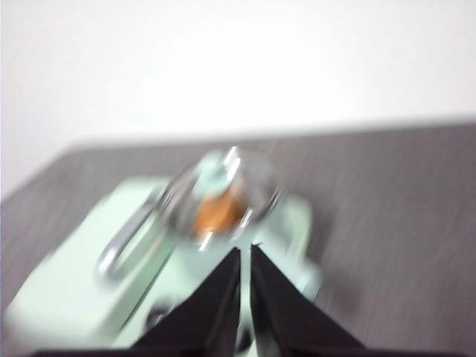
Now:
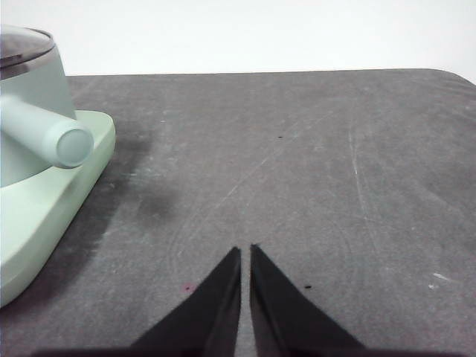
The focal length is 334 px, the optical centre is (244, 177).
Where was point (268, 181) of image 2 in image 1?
[448, 279]
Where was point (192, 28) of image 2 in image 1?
[362, 90]
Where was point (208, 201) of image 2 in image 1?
[391, 295]
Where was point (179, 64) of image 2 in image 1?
[347, 120]
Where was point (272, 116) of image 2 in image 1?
[449, 190]
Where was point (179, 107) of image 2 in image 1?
[352, 175]
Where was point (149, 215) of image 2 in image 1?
[342, 303]
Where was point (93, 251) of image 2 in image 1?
hidden
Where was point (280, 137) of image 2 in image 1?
[458, 221]
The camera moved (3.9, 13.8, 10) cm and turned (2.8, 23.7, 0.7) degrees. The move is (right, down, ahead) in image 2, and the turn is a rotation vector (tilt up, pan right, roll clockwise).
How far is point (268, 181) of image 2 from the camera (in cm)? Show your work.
In image 1: (448, 279)
Lens distortion: small
Corrected for the turn = (448, 279) rotated by (-2.8, -23.7, -0.7) degrees = (292, 280)
Shift in y = 280 − 181 = 99 px
Pixels from centre = 280 − 177 = 103 px
Depth = (focal length × move down − pixels from centre × move ahead) ÷ shift = (334 × 13.8 − 103 × 10) ÷ 99 = (4609.2 − 1030) ÷ 99 = 3579.2 ÷ 99 = 36.2 cm
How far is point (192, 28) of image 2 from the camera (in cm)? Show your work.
In image 1: (362, 90)
Lens distortion: small
Corrected for the turn = (362, 90) rotated by (-2.8, -23.7, -0.7) degrees = (218, 111)
Shift in y = 111 − 28 = 83 px
Pixels from centre = 111 − 177 = -66 px
Depth = (focal length × move down − pixels from centre × move ahead) ÷ shift = (334 × 13.8 − (-66) × 10) ÷ 83 = (4609.2 − (-660)) ÷ 83 = 5269.2 ÷ 83 = 63.5 cm
